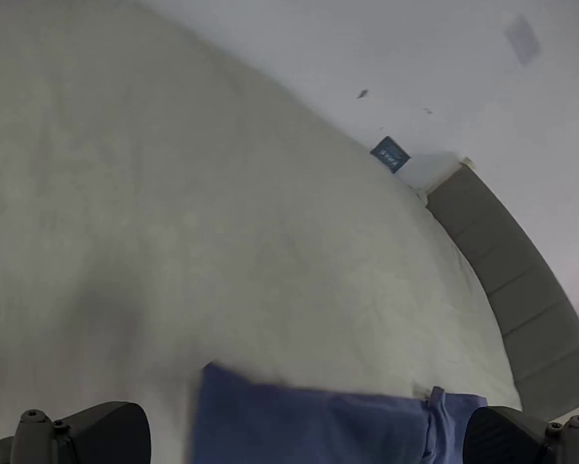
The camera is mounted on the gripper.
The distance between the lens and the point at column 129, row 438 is 2.4 inches.
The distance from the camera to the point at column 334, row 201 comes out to 20.4 inches.
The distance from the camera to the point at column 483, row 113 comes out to 42.4 inches.
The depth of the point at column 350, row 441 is 8.1 inches.
